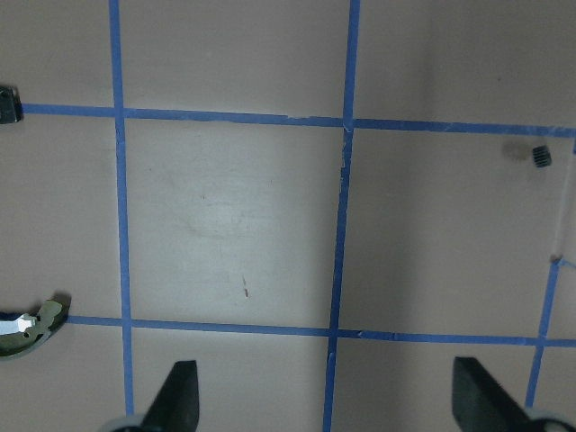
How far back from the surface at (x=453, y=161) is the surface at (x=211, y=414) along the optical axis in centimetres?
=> 7 cm
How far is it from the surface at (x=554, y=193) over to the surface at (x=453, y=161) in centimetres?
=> 12 cm
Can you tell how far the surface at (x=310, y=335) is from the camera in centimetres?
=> 49 cm
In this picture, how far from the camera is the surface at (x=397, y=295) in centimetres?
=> 48 cm
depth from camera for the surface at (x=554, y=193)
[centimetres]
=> 45 cm
